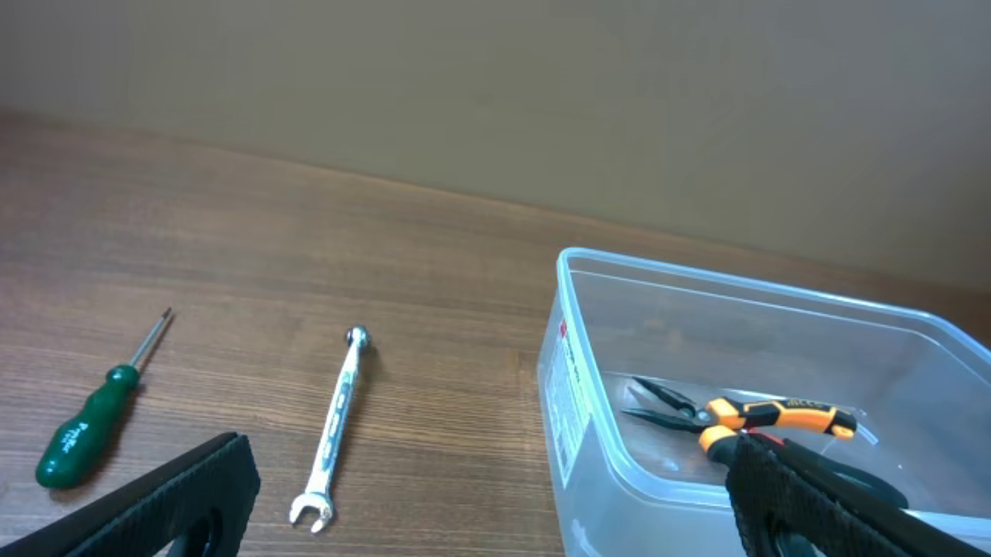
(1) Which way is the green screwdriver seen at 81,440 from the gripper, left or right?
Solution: Left.
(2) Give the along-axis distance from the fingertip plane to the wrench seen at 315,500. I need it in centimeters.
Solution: 10.3cm.
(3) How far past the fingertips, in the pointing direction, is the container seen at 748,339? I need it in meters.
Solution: 0.248m.
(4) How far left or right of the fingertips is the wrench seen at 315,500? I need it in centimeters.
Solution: 9.0cm to the left.
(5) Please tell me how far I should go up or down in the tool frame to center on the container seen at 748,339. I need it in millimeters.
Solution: 134mm down.
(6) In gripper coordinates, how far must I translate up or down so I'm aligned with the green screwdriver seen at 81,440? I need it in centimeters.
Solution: 10.4cm down.
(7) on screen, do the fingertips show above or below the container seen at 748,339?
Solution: Below.
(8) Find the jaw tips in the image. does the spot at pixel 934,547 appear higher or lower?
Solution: Lower.
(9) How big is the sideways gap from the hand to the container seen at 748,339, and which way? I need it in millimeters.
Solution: 189mm to the right.
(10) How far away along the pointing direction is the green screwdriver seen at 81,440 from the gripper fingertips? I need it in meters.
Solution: 0.111m.
